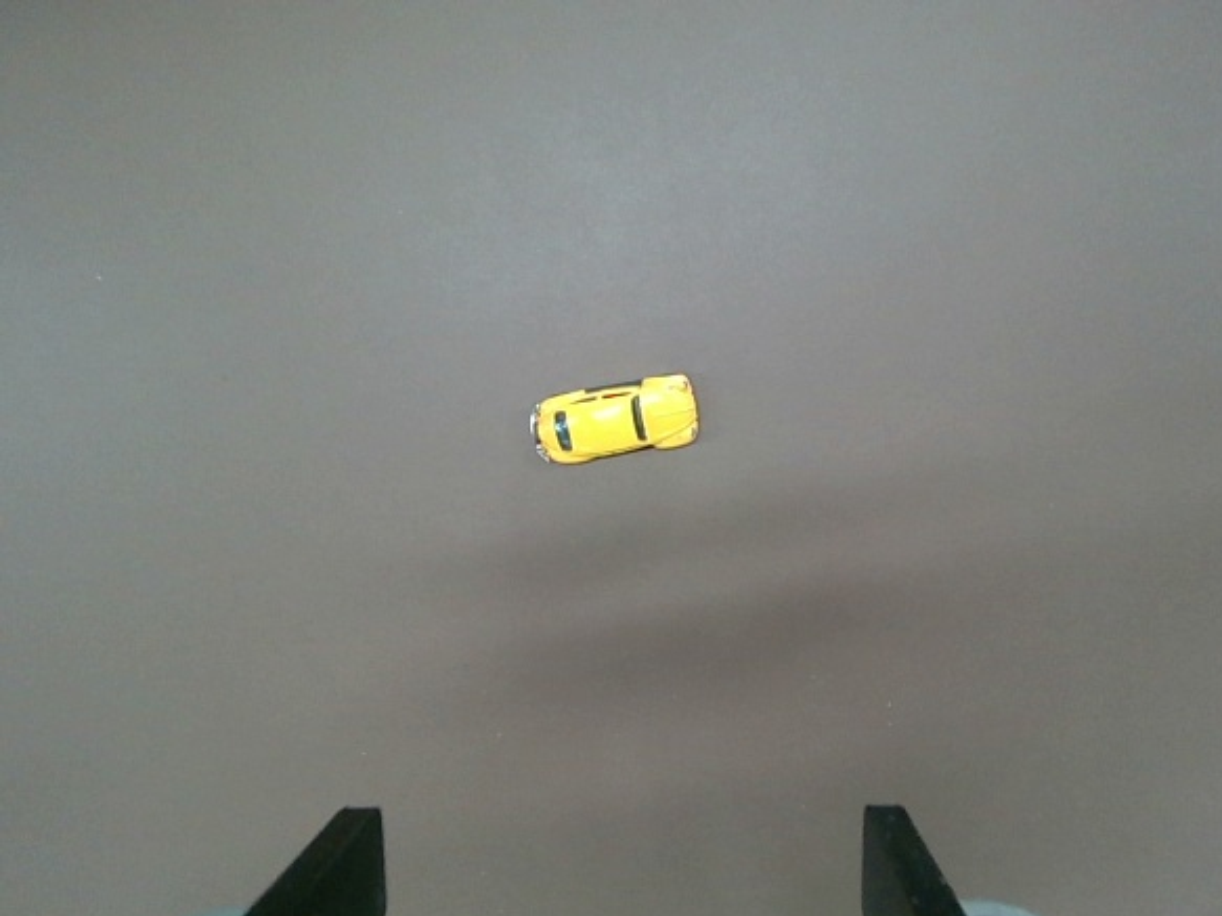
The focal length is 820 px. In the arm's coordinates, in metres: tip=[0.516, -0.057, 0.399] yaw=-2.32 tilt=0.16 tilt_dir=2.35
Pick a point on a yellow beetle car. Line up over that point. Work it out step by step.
Yellow beetle car: at (608, 420)
Going straight down, the gripper lands at: (665, 459)
Offset right in the image ~ -0.034 m
Offset up in the image ~ 0.032 m
Image right, in the arm's axes = (cos(yaw), sin(yaw)) = (cos(-2.32), sin(-2.32)) = (-0.681, -0.732)
Image up, in the arm's axes = (-sin(yaw), cos(yaw)) = (0.732, -0.681)
Move = offset right * image right + offset up * image up = -0.034 * (-0.681, -0.732) + 0.032 * (0.732, -0.681) = (0.047, 0.003) m
Goal = tip + move = (0.516, -0.057) + (0.047, 0.003) = (0.563, -0.054) m
Distance to move = sqrt(0.047**2 + 0.003**2) = 0.047 m
Lined up already (within 0.02 m)? 0.047 >= 0.02, so no
